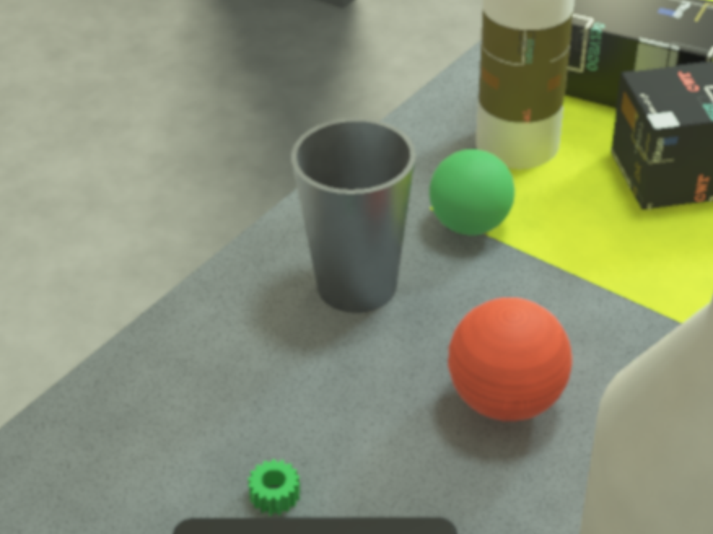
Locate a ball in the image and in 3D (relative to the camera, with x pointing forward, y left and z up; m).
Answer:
(472, 192), at (0.839, -0.075, 0.048)

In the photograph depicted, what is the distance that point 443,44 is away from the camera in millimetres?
2237

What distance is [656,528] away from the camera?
1.393 feet

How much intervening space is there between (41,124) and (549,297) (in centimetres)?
143.0

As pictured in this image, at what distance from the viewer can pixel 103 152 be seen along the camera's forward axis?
6.662 feet

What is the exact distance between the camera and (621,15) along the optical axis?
961 mm

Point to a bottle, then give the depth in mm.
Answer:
(526, 21), 850 mm

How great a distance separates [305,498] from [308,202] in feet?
0.570

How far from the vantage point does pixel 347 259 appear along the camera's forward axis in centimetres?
78.9

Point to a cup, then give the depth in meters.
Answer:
(355, 220), 0.763 meters

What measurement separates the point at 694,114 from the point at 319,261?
0.874ft

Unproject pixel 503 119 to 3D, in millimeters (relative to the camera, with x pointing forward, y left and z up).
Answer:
(906, -102, 102)

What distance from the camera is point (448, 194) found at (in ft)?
2.771

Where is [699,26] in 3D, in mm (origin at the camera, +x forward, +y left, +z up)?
(946, -246, 173)

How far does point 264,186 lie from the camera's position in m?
1.957

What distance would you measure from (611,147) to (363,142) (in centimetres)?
22.1

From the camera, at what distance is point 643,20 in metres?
0.955
